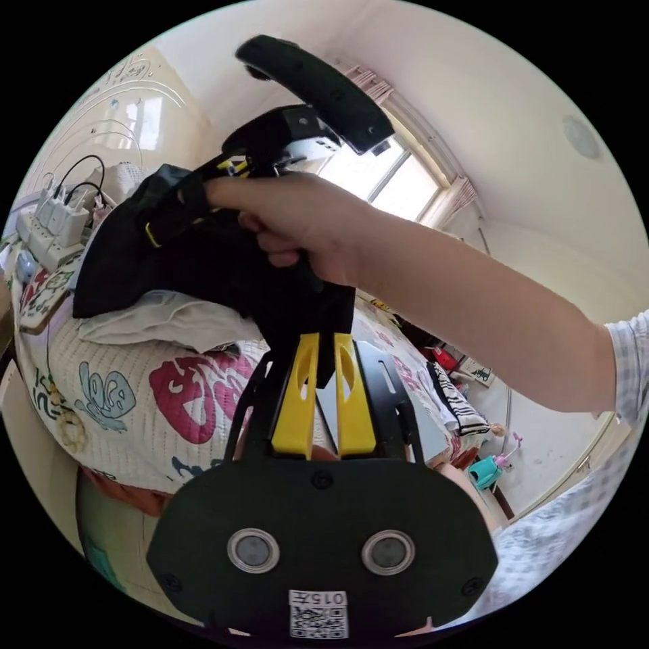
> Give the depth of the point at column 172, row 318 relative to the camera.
15.3 centimeters
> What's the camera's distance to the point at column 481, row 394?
174.3 centimeters
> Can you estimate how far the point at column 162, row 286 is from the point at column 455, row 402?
98.6 centimeters
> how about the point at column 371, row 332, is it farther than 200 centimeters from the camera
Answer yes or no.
no
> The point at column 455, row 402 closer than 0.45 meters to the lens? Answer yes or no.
no
